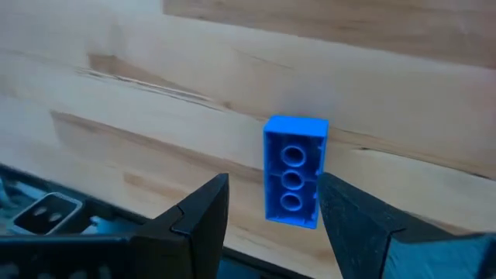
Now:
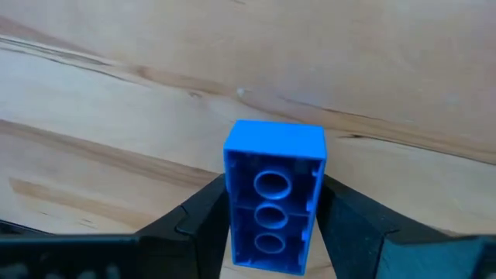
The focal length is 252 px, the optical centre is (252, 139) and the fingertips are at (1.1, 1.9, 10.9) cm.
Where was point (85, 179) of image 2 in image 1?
[177, 174]
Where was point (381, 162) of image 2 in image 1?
[383, 167]
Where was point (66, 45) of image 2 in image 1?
[181, 88]
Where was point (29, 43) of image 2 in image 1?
[159, 87]
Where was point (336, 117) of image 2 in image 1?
[350, 135]
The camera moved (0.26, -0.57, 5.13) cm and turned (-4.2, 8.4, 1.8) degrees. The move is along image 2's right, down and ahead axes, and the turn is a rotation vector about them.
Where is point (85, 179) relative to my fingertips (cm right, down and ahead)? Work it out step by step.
Match in image 1: (177, 174)
Lens distortion: small
With the camera's turn undone = (177, 174) rotated by (4.2, -8.4, -1.8) degrees = (136, 160)
Shift in x = 136 − 85 = 51 px
Pixels from centre = 136 − 252 = -116 px
Depth = (focal length × move right − pixels from centre × move ahead) / shift = (252 × 0.26 − (-116) × 5.13) / 51 = (65.52 − (-595.08)) / 51 = 660.6 / 51 = 13.0 cm
Right of the camera ≈ -8.8 cm
Down from the camera ≈ 2.1 cm
From the fingertips = (right, down, depth) − fingertips = (-8.8, 2.1, 13.0) − (1.1, 1.9, 10.9) = (-9.9, 0.2, 2.1) cm
Is that point where the fingertips would close? no
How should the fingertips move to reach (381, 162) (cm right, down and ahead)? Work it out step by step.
Match in image 1: (383, 167)
Lens distortion: small
With the camera's turn undone = (383, 167) rotated by (4.2, -8.4, -1.8) degrees = (339, 144)
Shift in x = 339 − 381 = -42 px
Pixels from centre = 339 − 252 = 87 px
Depth = (focal length × move right − pixels from centre × move ahead) / shift = (252 × 0.26 − 87 × 5.13) / (-42) = (65.52 − 446.31) / (-42) = -380.79 / (-42) = 9.1 cm
Right of the camera = (x − centre x) × depth / focal length = (381 − 252) × 9.1 / 252 = 4.7 cm
Down from the camera = (y − centre y) × depth / focal length = (162 − 139) × 9.1 / 252 = 0.8 cm
From the fingertips = (right, down, depth) − fingertips = (4.7, 0.8, 9.1) − (1.1, 1.9, 10.9) = (3.6, -1.1, -1.8) cm
Is that point where the fingertips would close? maybe
